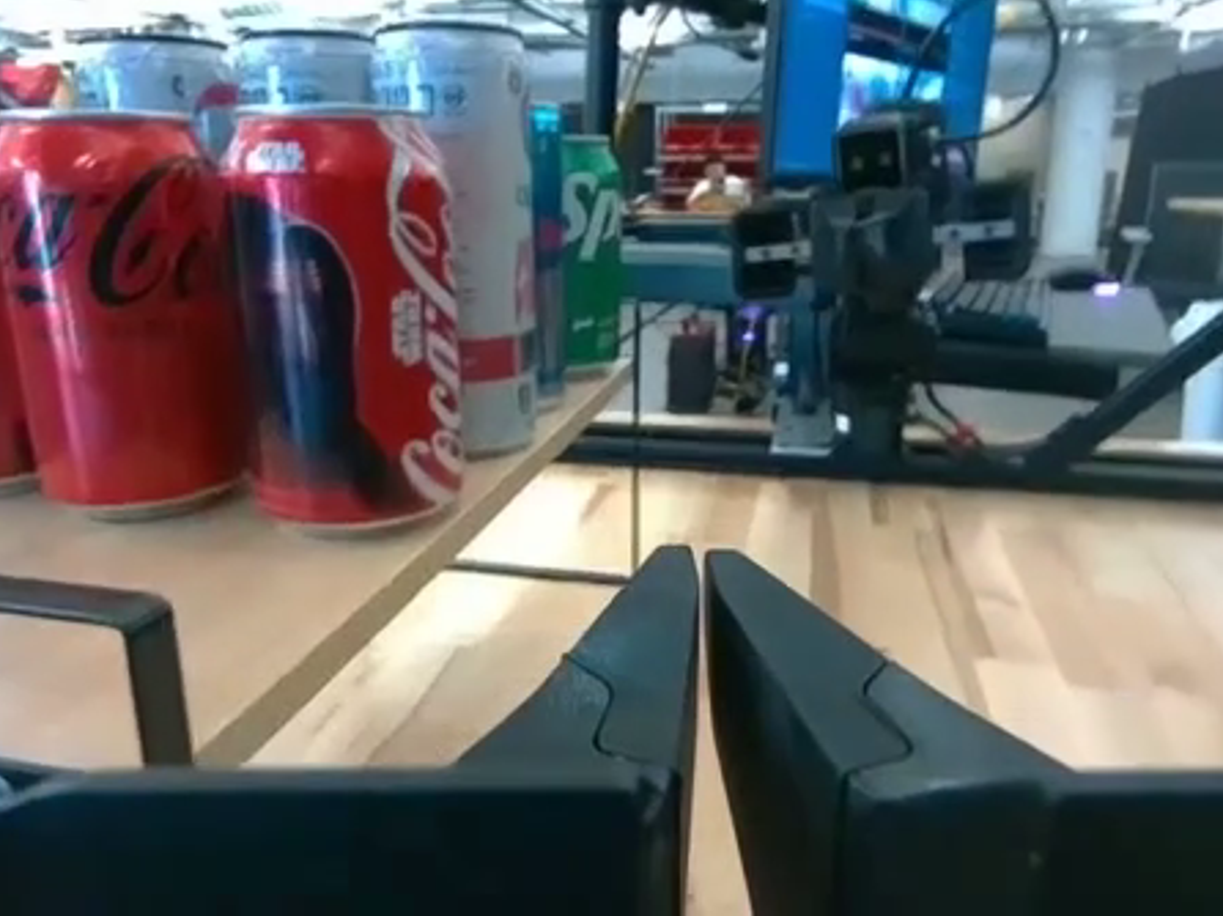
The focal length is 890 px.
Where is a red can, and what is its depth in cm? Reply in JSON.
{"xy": [327, 165], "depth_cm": 22.9}
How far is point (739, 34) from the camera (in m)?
1.435
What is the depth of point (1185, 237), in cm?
342.7
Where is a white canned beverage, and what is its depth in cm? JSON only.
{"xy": [451, 64], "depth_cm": 30.0}
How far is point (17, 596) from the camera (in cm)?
15.4
